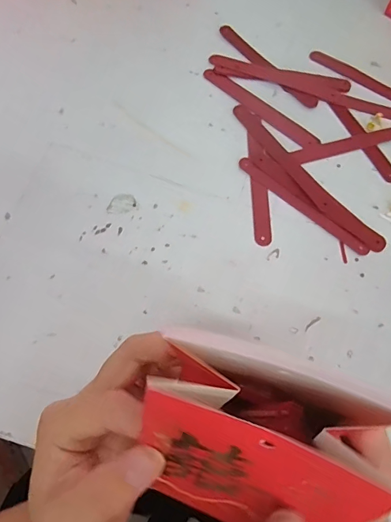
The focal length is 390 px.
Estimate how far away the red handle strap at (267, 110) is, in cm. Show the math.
Edges: (205, 70), (312, 144)
Actual size ≈ 12.2 cm
Size in the image = sqrt((312 - 205)^2 + (144 - 70)^2) = 130 px
Distance from the camera = focal length * actual size / size in the image = 390 * 12.2 / 130 = 36.6 cm
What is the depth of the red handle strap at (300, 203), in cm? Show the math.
Edges: (239, 161), (365, 254)
Actual size ≈ 13.3 cm
Size in the image = sqrt((365 - 239)^2 + (254 - 161)^2) = 157 px
Distance from the camera = focal length * actual size / size in the image = 390 * 13.3 / 157 = 33.0 cm
